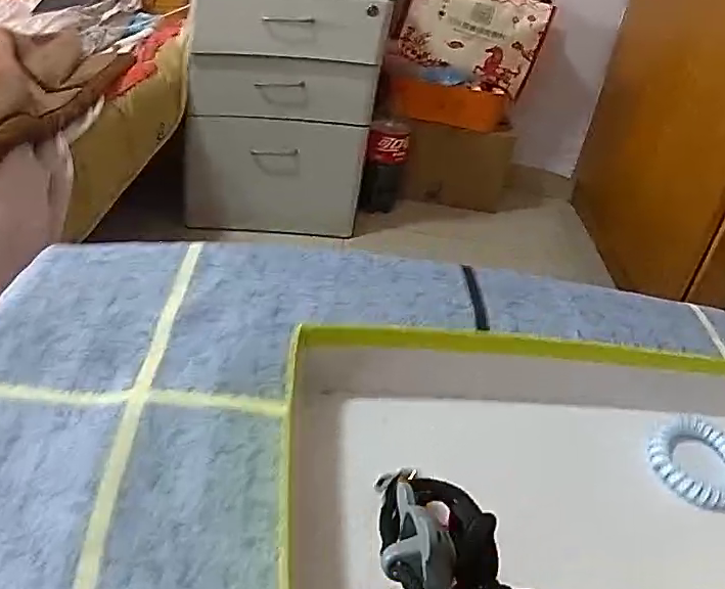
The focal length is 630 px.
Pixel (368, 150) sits 1.4 m from the camera.
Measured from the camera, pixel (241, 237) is 1.4 m away.
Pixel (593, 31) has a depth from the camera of 1.6 m.
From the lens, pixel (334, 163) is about 1.3 m away.
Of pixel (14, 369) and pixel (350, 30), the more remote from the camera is pixel (350, 30).
